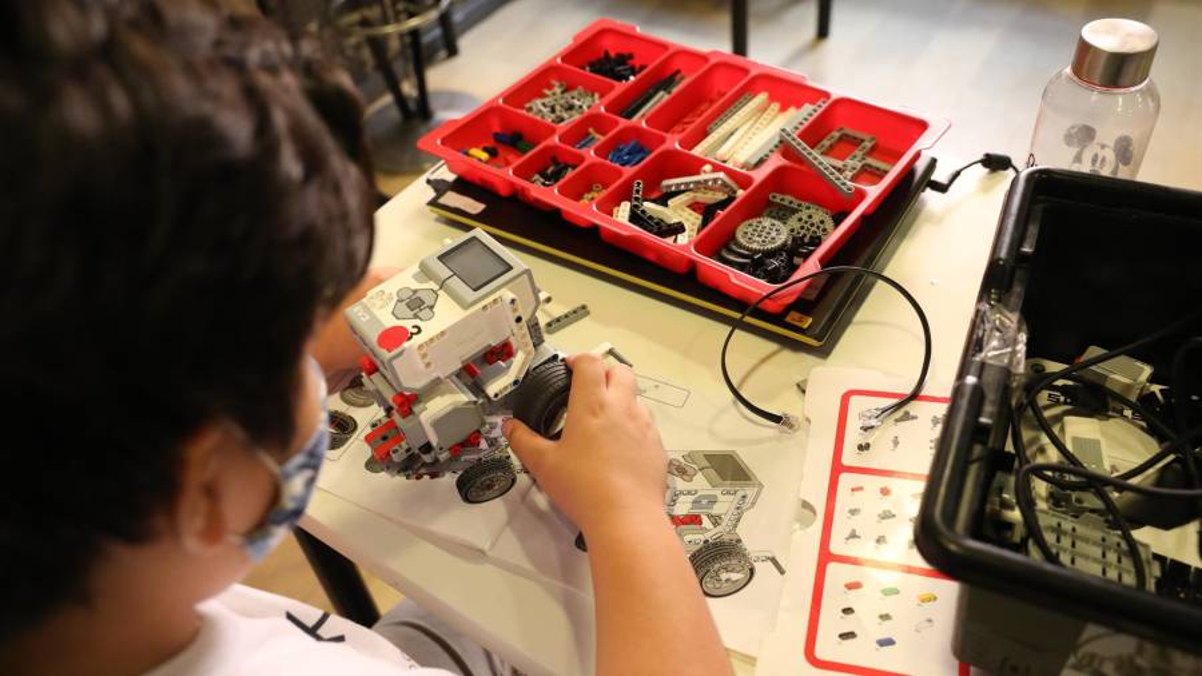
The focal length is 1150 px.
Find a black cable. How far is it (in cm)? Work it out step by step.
Position in the image: (808, 277)
Endpoints: (720, 362), (928, 325)
Apparent span = √((928 - 720)² + (362 - 325)²) = 211 px
Actual span ≈ 14.3 cm
Distance from the camera = focal length · actual span / apparent span = 1150 · 14.3 / 211 = 77.9 cm
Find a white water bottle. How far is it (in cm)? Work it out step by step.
Position in the image: (1101, 103)
Endpoints: (1073, 169), (1135, 22)
Apparent span = √((1135 - 1073)² + (169 - 22)²) = 160 px
Actual span ≈ 11.9 cm
Distance from the camera = focal length · actual span / apparent span = 1150 · 11.9 / 160 = 85.5 cm
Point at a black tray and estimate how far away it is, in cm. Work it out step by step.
Position in the image: (687, 289)
Endpoints: (430, 209), (879, 269)
Apparent span = √((879 - 430)² + (269 - 209)²) = 453 px
Actual span ≈ 35.2 cm
Distance from the camera = focal length · actual span / apparent span = 1150 · 35.2 / 453 = 89.4 cm
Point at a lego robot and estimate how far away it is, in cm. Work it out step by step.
Position in the image: (458, 366)
Endpoints: (461, 238), (461, 497)
Apparent span = 497 - 238 = 259 px
Actual span ≈ 16.5 cm
Distance from the camera = focal length · actual span / apparent span = 1150 · 16.5 / 259 = 73.3 cm
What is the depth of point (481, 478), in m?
0.760
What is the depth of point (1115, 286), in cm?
70.1
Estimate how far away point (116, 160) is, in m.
0.446
